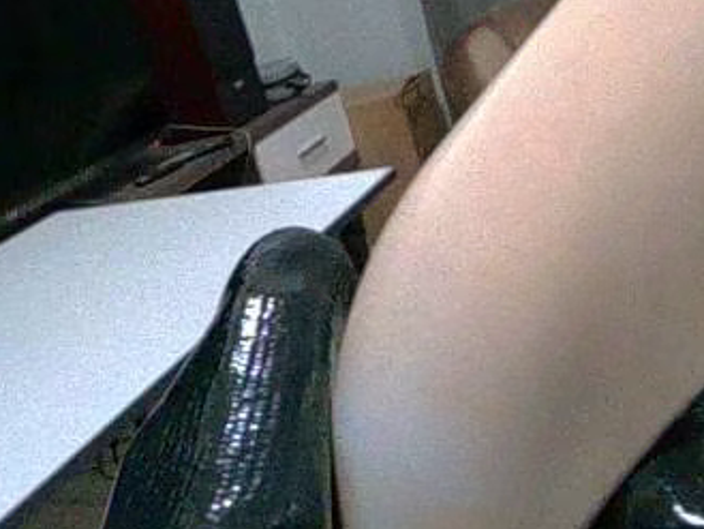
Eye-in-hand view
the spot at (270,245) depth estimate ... 0.08 m
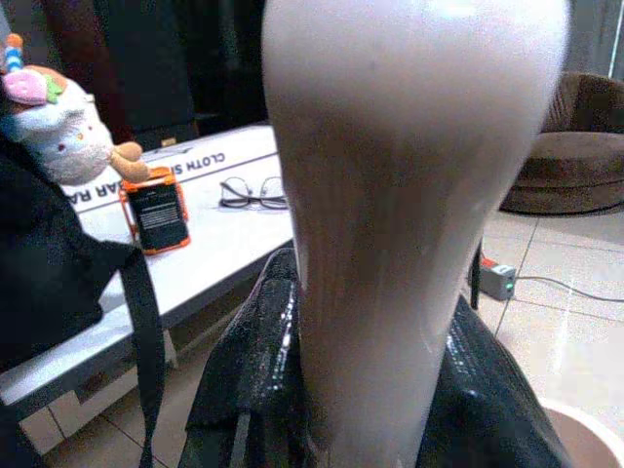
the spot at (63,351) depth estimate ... 0.34 m
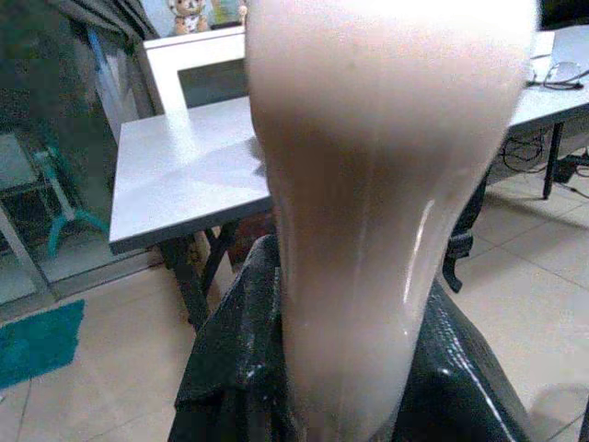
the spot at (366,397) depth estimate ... 0.06 m
